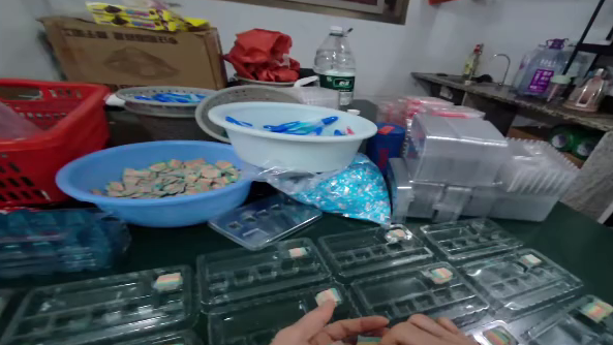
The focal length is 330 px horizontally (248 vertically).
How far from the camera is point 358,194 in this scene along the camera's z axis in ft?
1.836

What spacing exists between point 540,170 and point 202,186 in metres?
0.568

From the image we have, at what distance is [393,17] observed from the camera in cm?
213.0

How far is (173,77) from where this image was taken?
125.0cm

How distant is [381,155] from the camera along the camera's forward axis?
70.4 centimetres

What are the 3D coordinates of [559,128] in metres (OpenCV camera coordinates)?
(1.284, -0.318, 1.473)

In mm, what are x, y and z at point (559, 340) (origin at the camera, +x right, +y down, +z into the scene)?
(282, 254, 287)

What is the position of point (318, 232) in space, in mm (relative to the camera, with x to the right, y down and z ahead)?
(20, 126, 509)

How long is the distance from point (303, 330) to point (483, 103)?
1.876 metres

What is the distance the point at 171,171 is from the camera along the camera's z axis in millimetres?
675

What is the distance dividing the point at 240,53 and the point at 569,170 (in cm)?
120.9

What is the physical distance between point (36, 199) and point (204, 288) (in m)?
0.373

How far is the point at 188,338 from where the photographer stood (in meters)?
0.346

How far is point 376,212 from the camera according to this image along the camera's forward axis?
1.821 ft

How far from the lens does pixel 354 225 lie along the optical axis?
54.9cm

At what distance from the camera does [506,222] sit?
55.0cm
